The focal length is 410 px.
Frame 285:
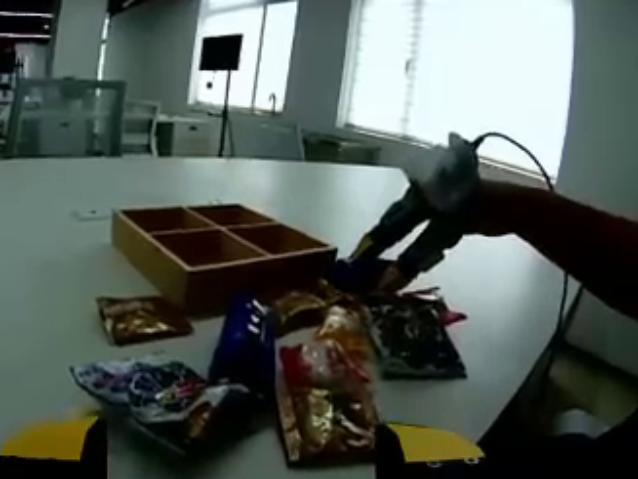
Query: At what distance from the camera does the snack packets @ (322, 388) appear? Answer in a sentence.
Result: The camera is 0.9ft from the snack packets @ (322, 388).
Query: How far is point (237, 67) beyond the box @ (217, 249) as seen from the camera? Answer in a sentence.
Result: Point (237, 67) is 9.5ft farther back.
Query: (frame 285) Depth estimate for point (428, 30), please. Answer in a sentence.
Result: I'd estimate 8.4ft.
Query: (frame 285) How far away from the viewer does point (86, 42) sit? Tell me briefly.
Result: 14.3ft.
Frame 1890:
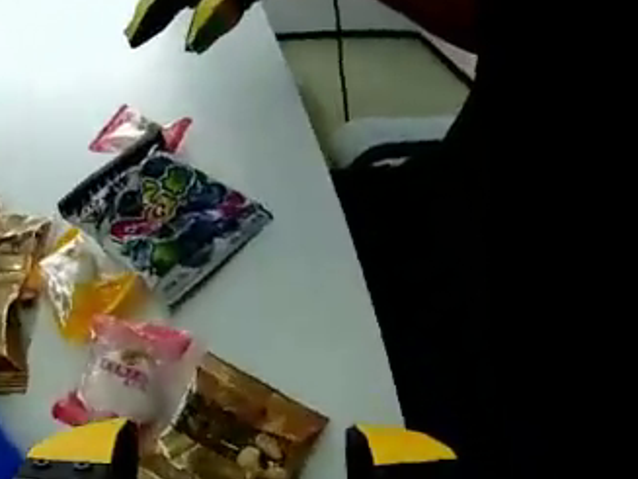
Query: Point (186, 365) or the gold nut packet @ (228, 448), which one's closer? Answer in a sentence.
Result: The nearer one is the gold nut packet @ (228, 448).
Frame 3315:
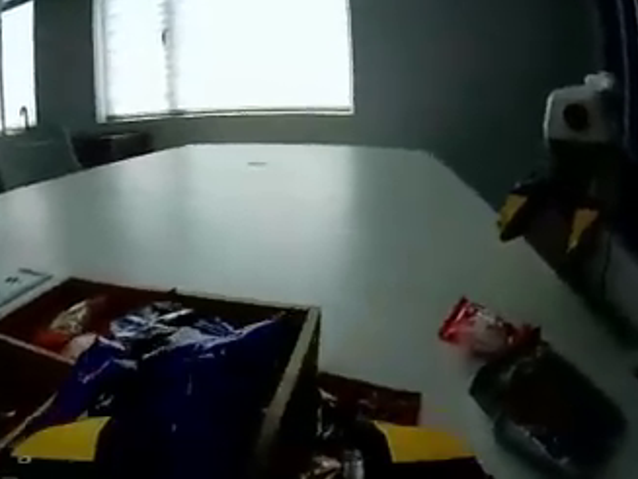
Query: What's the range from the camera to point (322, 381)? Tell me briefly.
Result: Estimated at 0.8ft.
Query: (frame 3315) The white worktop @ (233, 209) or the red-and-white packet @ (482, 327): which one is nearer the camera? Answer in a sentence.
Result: The nearer one is the red-and-white packet.
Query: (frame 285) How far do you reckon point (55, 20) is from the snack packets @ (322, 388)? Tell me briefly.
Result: Roughly 19.4ft.
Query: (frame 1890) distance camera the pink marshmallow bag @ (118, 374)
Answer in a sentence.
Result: It's roughly 0.5ft from the lens.
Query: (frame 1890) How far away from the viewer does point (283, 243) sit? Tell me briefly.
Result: Roughly 0.8ft.
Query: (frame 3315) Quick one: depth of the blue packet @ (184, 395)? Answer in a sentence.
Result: It's roughly 0.4ft from the lens.
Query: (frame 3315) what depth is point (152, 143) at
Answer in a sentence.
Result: It's roughly 8.0ft from the lens.
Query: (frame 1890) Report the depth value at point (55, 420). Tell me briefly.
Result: About 0.5ft from the camera.
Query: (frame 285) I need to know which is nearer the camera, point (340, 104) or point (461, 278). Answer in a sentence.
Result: It looks like point (461, 278) is nearer.
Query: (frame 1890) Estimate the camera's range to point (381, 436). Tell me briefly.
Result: Roughly 0.3ft.
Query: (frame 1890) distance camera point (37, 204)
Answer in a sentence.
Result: It's roughly 0.8ft from the lens.
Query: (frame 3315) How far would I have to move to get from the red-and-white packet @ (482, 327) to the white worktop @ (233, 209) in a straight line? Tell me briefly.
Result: Somewhere around 1.6ft.
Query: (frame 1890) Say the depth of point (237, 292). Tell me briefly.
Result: Maybe 0.7ft.
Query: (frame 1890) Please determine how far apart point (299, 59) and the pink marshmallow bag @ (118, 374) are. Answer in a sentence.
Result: I get 7.0ft.
